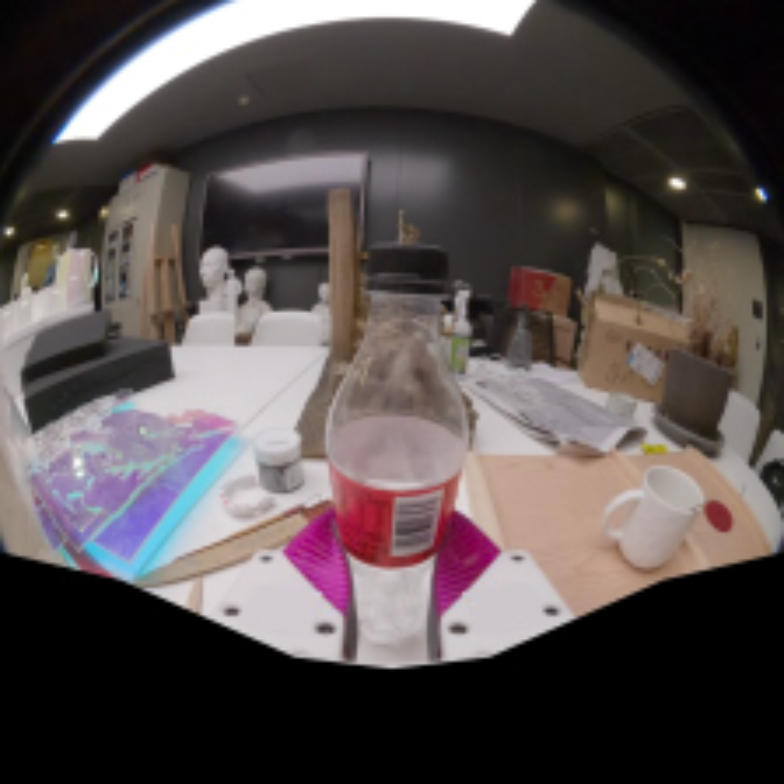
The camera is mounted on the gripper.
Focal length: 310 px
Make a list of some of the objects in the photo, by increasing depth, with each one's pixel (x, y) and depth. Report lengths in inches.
small paint jar: [278, 453]; 12.0 in
brown wooden board: [547, 509]; 12.2 in
cardboard box: [617, 327]; 27.5 in
spray bottle: [463, 334]; 28.2 in
white chair: [278, 327]; 57.3 in
white chair: [204, 330]; 58.9 in
cardboard box: [526, 285]; 72.5 in
white plaster bust: [211, 267]; 74.1 in
black television: [278, 208]; 77.8 in
white plaster bust: [253, 309]; 82.9 in

